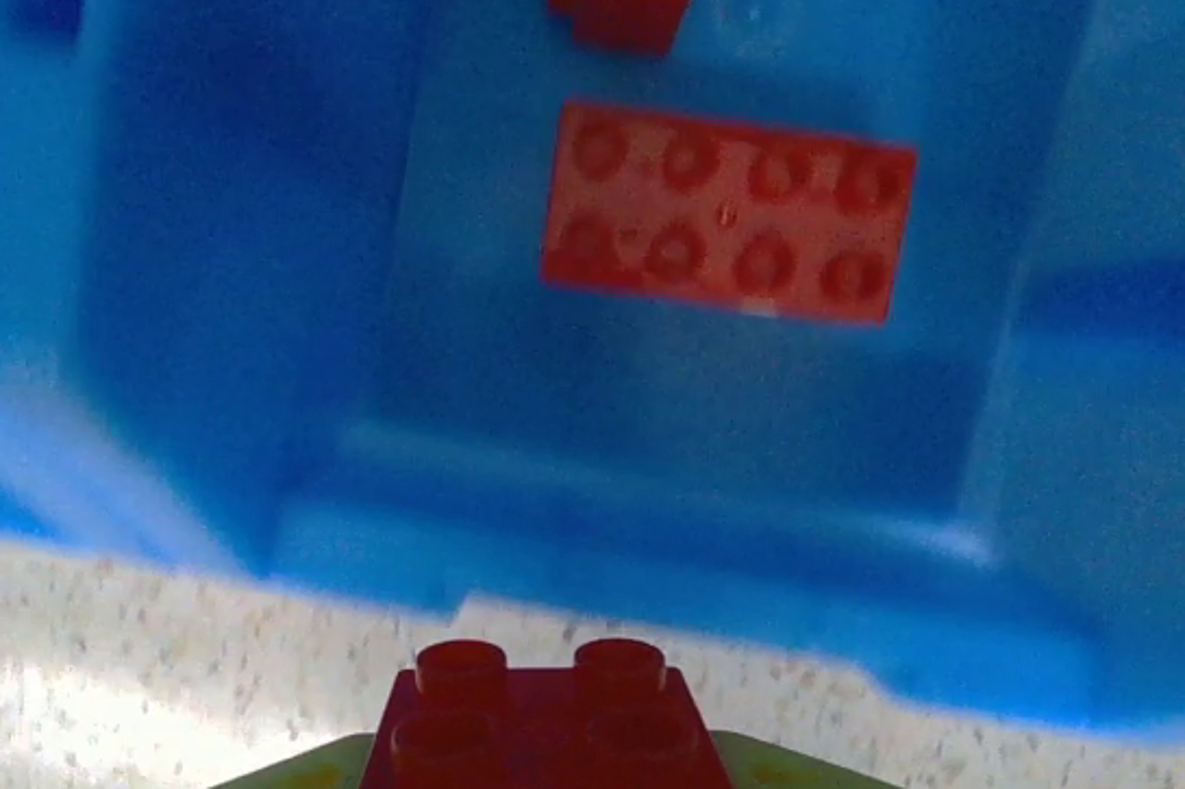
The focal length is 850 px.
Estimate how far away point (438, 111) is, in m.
0.17
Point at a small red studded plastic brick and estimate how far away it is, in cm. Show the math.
Pixel: (742, 216)
Opposite edges: (552, 192), (902, 238)
Size in the image = √((902 - 552)² + (238 - 192)²) = 353 px
Actual size ≈ 6.2 cm
Depth = focal length · actual size / size in the image = 850 · 6.2 / 353 = 14.9 cm
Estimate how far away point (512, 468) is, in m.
0.18
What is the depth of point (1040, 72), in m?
0.16
